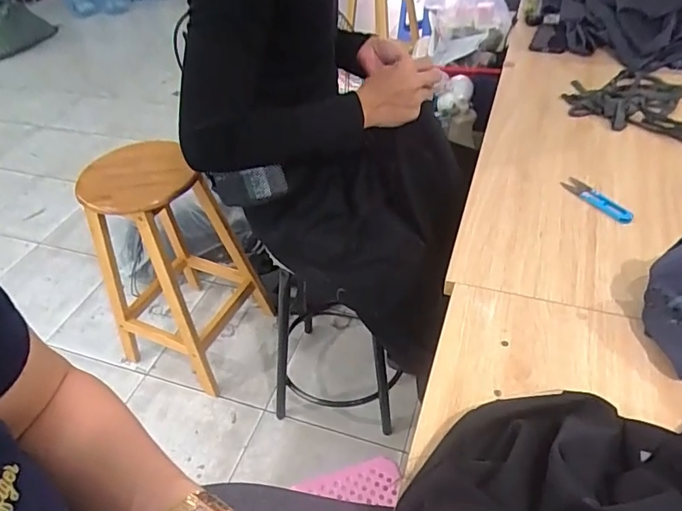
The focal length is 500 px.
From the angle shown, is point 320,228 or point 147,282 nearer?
point 320,228

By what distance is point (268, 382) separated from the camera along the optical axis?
1.438 meters

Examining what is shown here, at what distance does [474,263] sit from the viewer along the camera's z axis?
2.170 feet

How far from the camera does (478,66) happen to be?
4.670 feet

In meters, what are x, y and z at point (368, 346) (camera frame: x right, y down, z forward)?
(0.083, 0.275, 1.515)

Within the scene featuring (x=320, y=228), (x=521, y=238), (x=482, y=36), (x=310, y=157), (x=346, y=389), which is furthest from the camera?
(x=482, y=36)

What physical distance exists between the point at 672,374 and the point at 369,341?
41.01 inches

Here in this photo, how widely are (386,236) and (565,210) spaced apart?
29.9 cm

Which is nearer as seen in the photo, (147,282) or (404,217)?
(404,217)

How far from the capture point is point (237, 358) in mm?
1527

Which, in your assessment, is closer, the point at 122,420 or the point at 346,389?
the point at 122,420

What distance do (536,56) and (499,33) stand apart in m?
0.538

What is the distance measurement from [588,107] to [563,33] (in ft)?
1.057

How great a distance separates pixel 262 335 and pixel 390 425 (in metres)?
0.476

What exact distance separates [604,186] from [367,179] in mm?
382

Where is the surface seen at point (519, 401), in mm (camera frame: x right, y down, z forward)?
(171, 140, 482)

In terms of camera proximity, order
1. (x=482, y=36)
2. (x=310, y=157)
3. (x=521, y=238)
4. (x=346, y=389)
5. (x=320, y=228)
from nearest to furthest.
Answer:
(x=521, y=238) < (x=310, y=157) < (x=320, y=228) < (x=346, y=389) < (x=482, y=36)

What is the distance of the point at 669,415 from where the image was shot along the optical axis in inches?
19.40

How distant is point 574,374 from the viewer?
53.0 cm

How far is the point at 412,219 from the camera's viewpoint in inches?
35.97

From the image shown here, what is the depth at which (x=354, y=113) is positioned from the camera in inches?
32.12

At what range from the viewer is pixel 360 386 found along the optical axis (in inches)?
56.30

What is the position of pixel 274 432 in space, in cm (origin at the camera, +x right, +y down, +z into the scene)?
(-17.7, 47.1, 133.6)
